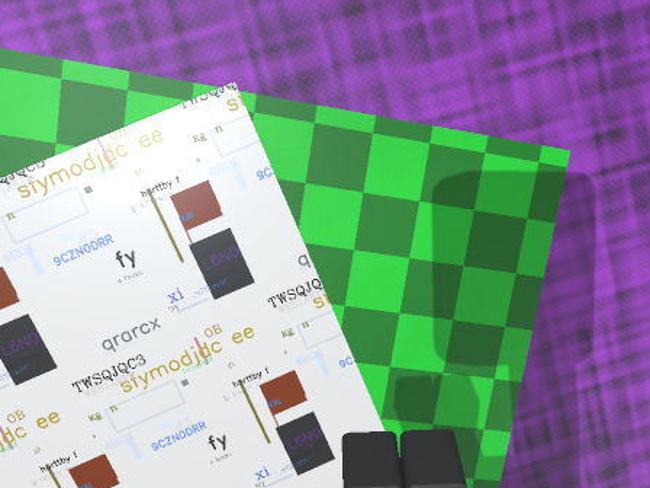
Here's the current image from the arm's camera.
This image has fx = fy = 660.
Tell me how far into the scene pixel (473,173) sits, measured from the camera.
21.1 cm
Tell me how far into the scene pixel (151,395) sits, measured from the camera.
21.0 cm
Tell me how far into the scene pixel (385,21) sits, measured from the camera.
20.3 cm
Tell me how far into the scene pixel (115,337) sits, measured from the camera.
20.6 cm
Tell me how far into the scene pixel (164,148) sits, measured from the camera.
20.1 cm
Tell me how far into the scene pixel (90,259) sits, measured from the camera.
20.3 cm
